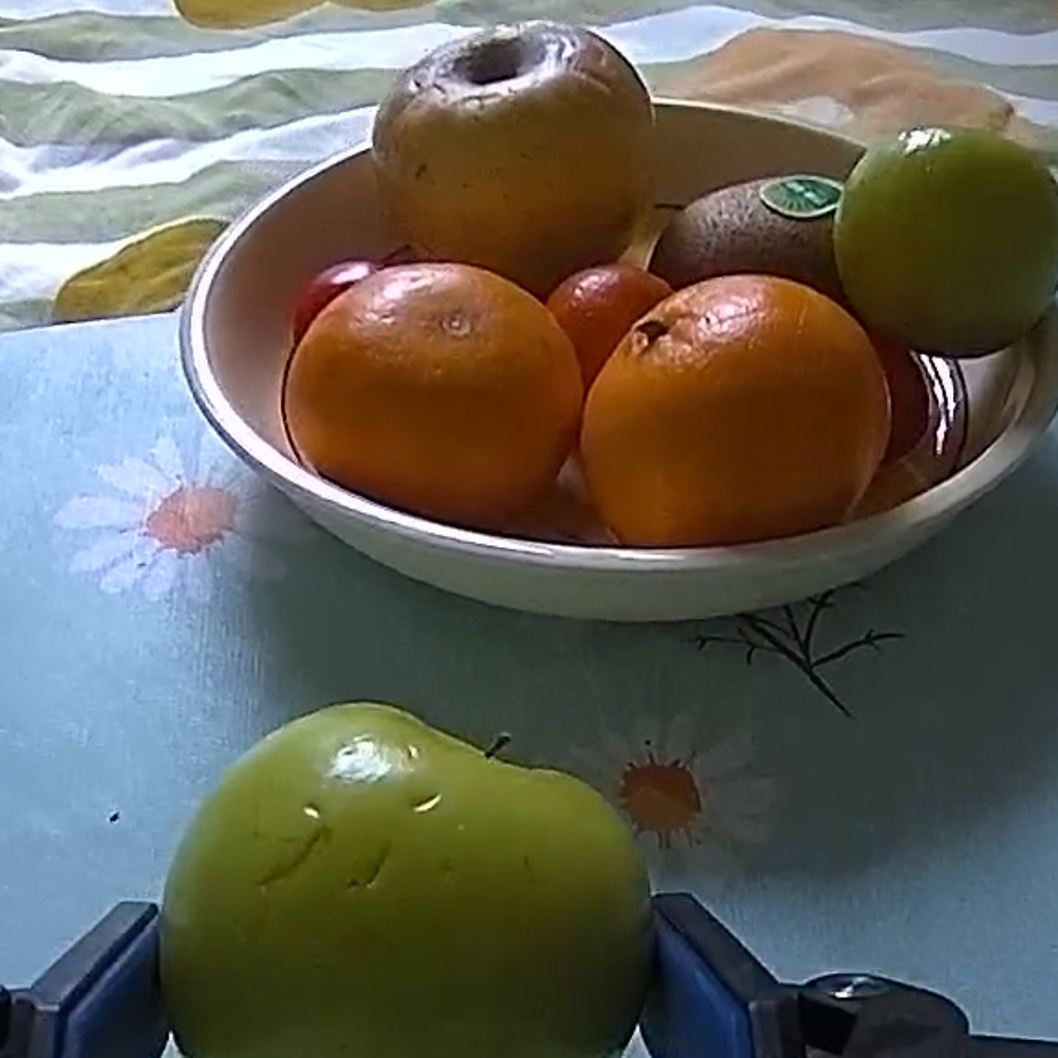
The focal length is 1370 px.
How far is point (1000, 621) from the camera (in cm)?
25.9
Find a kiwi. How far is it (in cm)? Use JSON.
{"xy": [779, 221], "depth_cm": 29.8}
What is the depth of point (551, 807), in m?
0.130
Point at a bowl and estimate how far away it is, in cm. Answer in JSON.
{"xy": [239, 311], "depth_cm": 31.2}
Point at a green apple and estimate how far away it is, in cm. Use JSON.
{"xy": [403, 934], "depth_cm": 12.1}
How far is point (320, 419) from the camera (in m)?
0.259
